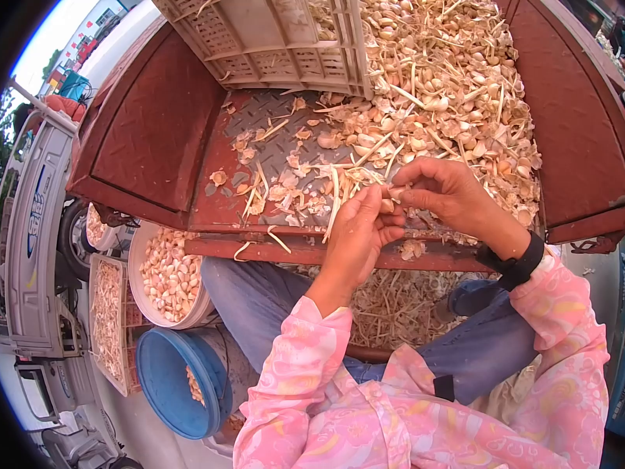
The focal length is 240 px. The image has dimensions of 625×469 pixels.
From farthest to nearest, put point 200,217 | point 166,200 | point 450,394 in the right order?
point 200,217 → point 166,200 → point 450,394

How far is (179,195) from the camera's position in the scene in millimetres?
352

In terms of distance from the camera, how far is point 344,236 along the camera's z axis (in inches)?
9.47

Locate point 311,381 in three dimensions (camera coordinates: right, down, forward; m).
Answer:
(-0.006, 0.178, 0.252)

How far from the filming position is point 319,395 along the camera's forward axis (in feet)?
0.966

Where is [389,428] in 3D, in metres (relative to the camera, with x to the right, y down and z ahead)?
(0.074, 0.202, 0.179)

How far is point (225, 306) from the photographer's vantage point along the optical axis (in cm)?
38.8

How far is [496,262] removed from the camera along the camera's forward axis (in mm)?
211

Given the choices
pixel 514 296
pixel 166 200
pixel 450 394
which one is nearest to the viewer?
pixel 514 296

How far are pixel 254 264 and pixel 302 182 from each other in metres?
0.182

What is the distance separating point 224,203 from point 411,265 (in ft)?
1.008

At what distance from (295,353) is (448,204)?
9.00 inches

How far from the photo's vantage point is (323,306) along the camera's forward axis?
24.6cm

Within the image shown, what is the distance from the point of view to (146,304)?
1.714 ft

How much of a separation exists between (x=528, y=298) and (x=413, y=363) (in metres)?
0.222

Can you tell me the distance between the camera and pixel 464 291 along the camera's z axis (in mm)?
479

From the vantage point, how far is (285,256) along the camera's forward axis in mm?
347

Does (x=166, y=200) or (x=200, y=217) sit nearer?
(x=166, y=200)

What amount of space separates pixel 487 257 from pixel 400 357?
239 millimetres

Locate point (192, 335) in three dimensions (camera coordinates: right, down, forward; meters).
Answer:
(-0.302, 0.240, 0.498)

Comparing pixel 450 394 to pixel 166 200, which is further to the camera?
pixel 166 200

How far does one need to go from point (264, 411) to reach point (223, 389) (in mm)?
299

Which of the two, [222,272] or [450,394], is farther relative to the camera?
[222,272]
